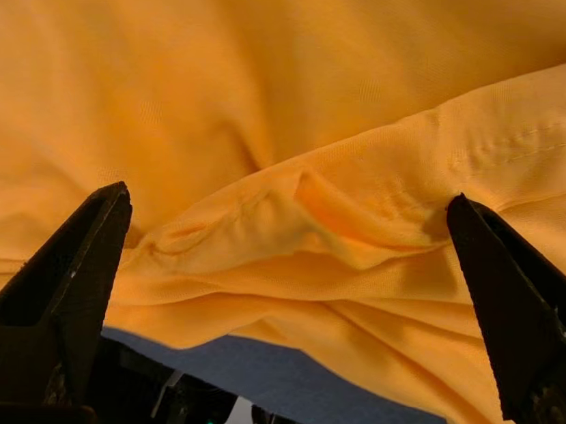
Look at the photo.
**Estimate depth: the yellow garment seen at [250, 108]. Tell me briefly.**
Estimated at 13.0 centimetres.

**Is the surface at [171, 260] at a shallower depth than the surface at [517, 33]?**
No

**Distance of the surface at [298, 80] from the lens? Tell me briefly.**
12.4 centimetres, roughly.

